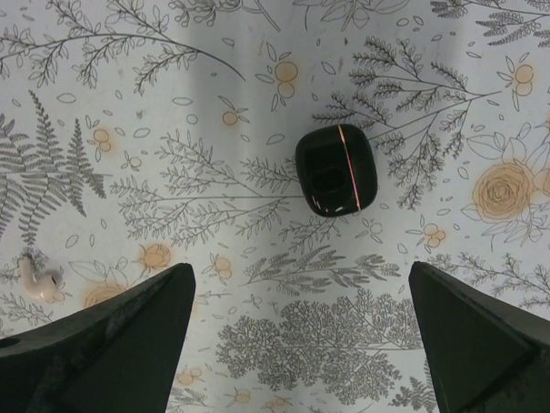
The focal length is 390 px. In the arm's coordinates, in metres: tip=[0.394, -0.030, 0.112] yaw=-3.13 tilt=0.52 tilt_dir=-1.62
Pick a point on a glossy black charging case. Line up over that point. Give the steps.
Glossy black charging case: pixel (333, 154)
Going straight down, the gripper lands at: (297, 191)
Gap right in the picture: about 0.020 m
Gap up in the picture: about 0.028 m
Picture right, in the arm's axes = (cos(yaw), sin(yaw)) = (cos(-3.13), sin(-3.13)) = (-1.000, -0.012)
Picture up, in the arm's axes = (-sin(yaw), cos(yaw)) = (0.012, -1.000)
Move = gap right * picture right + gap up * picture up = 0.020 * (-1.000, -0.012) + 0.028 * (0.012, -1.000) = (-0.020, -0.028) m
Goal = tip + move = (0.394, -0.030) + (-0.020, -0.028) = (0.374, -0.058) m
Distance to move = sqrt((-0.020)^2 + (-0.028)^2) = 0.034 m
Already lined up (within 0.02 m)? 0.034 >= 0.02, so no
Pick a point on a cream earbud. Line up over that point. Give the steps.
Cream earbud: pixel (41, 288)
Going straight down, the gripper lands at: (297, 191)
Gap right in the picture: about -0.175 m
Gap up in the picture: about -0.063 m
Picture right, in the arm's axes = (cos(yaw), sin(yaw)) = (cos(-3.13), sin(-3.13)) = (-1.000, -0.012)
Picture up, in the arm's axes = (-sin(yaw), cos(yaw)) = (0.012, -1.000)
Move = gap right * picture right + gap up * picture up = -0.175 * (-1.000, -0.012) + (-0.063) * (0.012, -1.000) = (0.174, 0.065) m
Goal = tip + move = (0.394, -0.030) + (0.174, 0.065) = (0.568, 0.035) m
Distance to move = sqrt(0.174^2 + 0.065^2) = 0.186 m
Already lined up (within 0.02 m)? 0.186 >= 0.02, so no
